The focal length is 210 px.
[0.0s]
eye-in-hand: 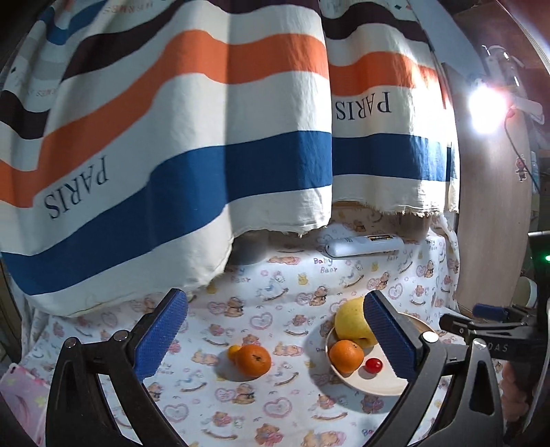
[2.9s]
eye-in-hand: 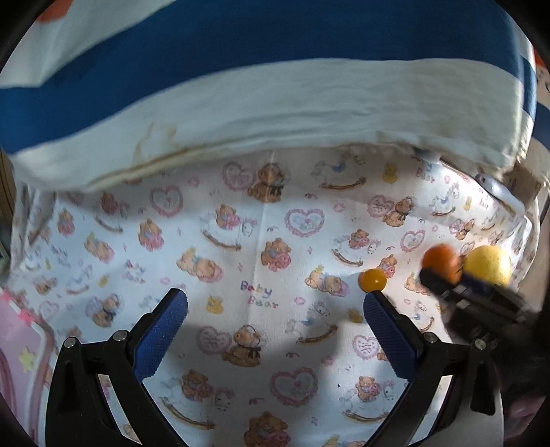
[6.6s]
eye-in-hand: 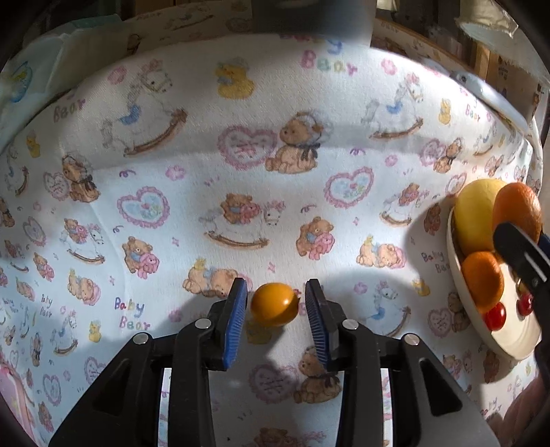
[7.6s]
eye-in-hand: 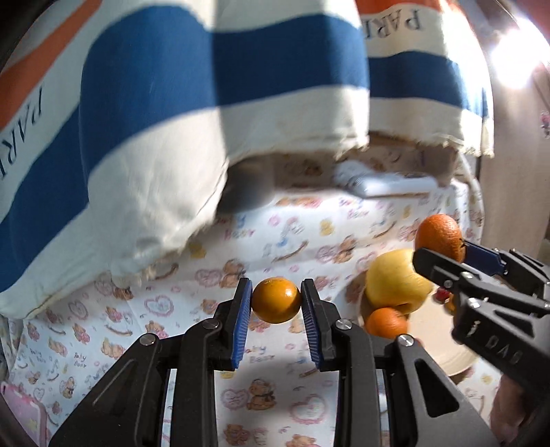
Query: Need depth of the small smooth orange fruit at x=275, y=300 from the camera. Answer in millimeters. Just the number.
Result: 108
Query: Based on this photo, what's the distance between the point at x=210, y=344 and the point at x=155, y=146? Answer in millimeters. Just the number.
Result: 79
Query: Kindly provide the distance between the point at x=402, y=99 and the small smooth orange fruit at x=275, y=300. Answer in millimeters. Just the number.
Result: 267
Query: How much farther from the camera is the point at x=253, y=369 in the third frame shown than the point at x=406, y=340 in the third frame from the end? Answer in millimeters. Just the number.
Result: 44
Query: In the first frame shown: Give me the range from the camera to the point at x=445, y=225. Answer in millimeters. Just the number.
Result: 363
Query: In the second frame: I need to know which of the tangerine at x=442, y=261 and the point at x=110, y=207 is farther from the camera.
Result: point at x=110, y=207
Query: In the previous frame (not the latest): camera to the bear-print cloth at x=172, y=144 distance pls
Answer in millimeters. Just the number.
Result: 86
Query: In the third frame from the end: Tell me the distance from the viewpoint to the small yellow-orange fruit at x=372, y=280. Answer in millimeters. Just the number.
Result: 198
